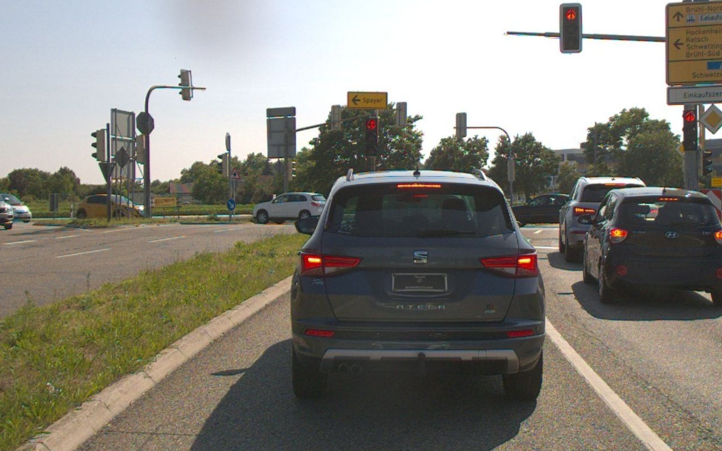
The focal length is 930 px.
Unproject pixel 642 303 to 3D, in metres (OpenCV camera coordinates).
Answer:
(3.60, 0.96, 11.88)

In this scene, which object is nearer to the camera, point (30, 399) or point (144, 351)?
point (30, 399)

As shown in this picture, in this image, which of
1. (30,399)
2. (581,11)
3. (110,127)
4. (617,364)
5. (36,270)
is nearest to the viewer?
(30,399)

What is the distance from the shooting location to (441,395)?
652cm

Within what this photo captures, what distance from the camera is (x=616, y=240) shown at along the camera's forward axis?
11934 millimetres

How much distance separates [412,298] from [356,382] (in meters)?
0.62

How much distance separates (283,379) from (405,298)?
5.53 ft

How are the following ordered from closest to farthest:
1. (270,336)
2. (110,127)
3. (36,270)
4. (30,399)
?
1. (30,399)
2. (270,336)
3. (36,270)
4. (110,127)

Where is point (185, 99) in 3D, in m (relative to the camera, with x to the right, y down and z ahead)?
(-8.04, -5.53, 42.69)

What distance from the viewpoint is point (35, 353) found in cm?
739

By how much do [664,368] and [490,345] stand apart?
8.35 ft

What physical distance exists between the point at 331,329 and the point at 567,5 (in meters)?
22.4

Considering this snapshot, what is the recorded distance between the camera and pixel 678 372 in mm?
7730

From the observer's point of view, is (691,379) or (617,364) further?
(617,364)

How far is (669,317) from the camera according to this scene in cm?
1073

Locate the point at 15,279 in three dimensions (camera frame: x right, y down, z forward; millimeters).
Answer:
(-5458, 808, 14881)

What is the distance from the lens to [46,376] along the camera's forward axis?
6.46 metres

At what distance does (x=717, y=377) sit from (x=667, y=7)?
68.7 ft

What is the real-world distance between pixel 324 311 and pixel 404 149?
215 ft

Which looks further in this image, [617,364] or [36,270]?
[36,270]

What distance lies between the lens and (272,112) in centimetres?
5471

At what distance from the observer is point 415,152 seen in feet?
234

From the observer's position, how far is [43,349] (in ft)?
24.9
